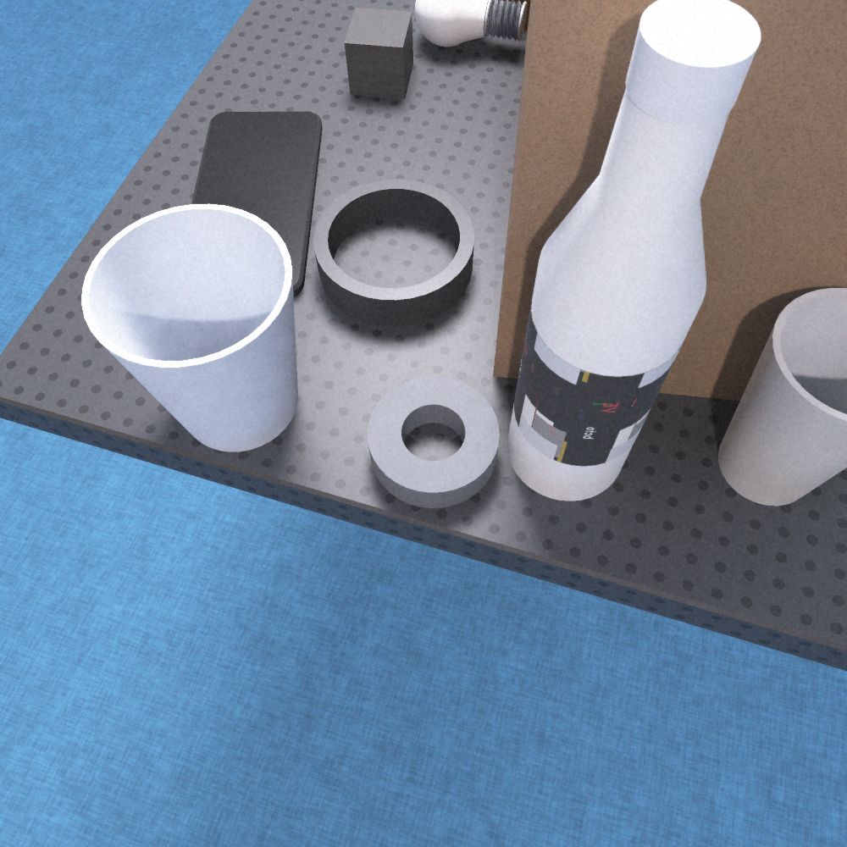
In this image, the depth of the cube located at column 379, row 52 is roughly 50.1 cm.
The cup located at column 201, row 310 is at a depth of 39.0 cm.
Along the camera's viewing axis, the bulb located at column 469, row 19 is 52.5 cm out.
Of the spot at column 522, row 185 and the spot at column 384, row 417, the more distant from the viewpoint is the spot at column 384, row 417.
Between the spot at column 733, row 826 and the spot at column 285, row 339, the one that comes first in depth is the spot at column 285, row 339.
The estimated distance from the bulb located at column 469, row 19 to the cup located at column 201, row 310 is 29.8 cm.
Seen from the camera, the spot at column 280, row 39 lies at a depth of 56.4 cm.
In camera coordinates, the spot at column 282, row 218 has a depth of 46.5 cm.
